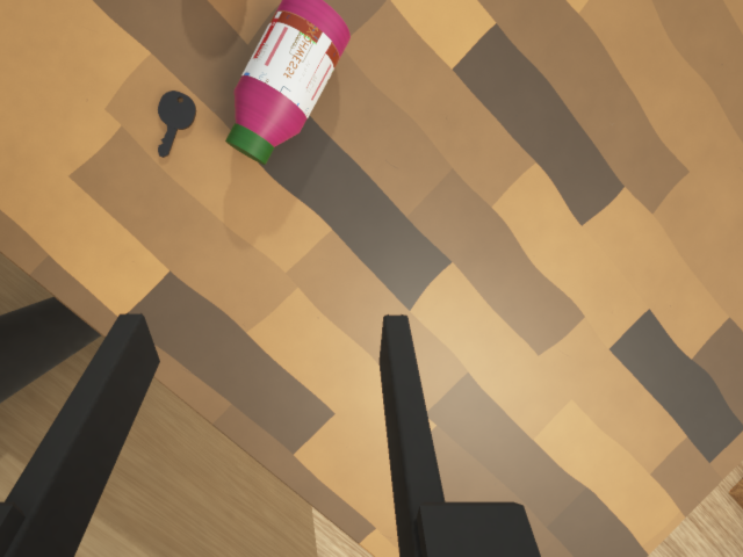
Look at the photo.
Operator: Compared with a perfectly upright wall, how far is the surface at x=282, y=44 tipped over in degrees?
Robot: 71 deg.
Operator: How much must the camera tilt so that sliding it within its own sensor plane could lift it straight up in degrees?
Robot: 75 deg.
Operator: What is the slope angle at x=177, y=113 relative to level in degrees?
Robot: 0 deg.
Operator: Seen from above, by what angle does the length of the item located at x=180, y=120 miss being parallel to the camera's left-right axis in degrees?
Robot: 68 deg.
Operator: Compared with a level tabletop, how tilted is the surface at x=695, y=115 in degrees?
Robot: 0 deg.
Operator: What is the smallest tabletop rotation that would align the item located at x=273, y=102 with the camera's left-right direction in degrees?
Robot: 60 deg.
